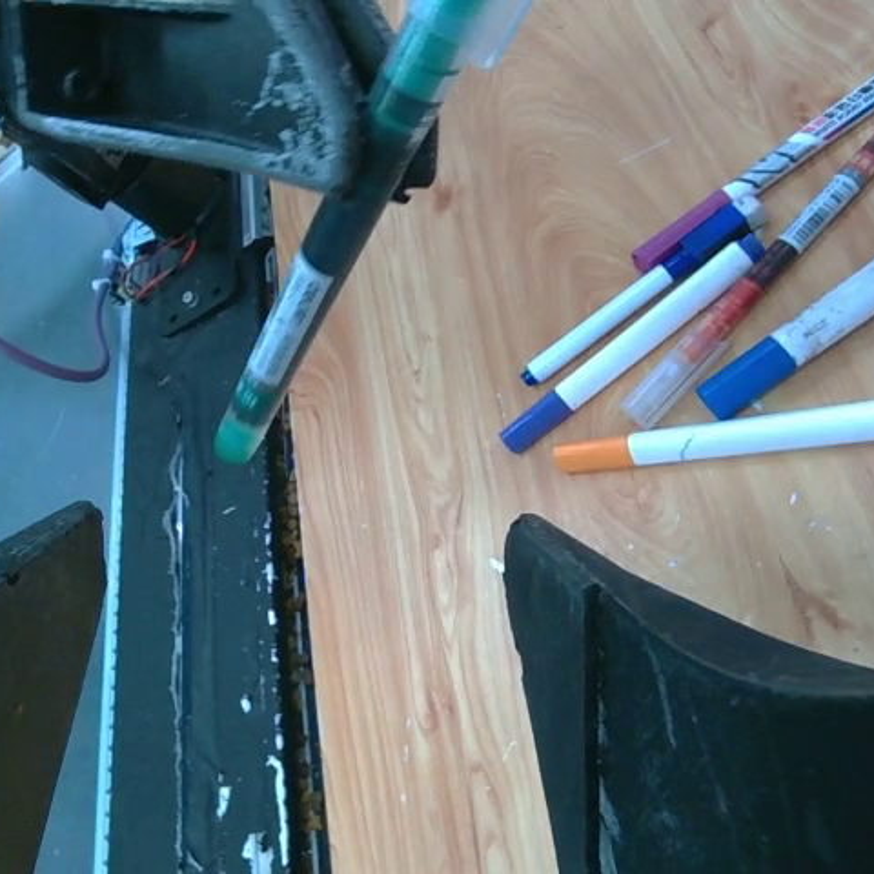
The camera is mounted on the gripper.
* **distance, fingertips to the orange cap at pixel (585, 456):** 18.6 centimetres
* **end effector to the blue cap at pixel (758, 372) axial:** 10.8 centimetres
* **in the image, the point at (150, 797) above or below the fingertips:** below
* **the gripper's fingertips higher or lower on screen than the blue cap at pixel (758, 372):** lower
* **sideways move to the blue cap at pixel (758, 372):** 15.3 centimetres to the right
